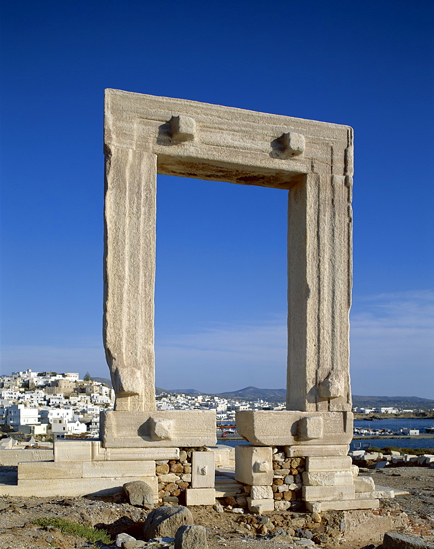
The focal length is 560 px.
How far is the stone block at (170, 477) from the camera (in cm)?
696.9
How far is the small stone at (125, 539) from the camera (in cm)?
517.2
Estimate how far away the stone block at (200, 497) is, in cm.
703.1
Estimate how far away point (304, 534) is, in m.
6.82
